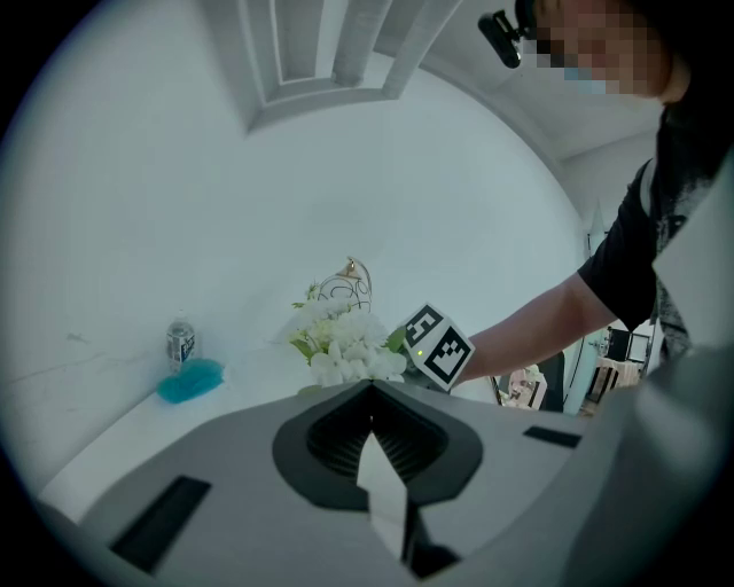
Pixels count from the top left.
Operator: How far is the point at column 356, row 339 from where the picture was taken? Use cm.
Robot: 15.9
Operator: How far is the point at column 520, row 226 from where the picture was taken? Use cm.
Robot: 75.1
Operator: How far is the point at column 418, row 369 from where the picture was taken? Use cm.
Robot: 19.2
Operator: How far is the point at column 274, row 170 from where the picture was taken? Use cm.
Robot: 45.6
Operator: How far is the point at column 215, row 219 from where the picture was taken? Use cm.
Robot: 41.5
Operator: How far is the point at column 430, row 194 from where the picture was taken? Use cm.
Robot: 59.8
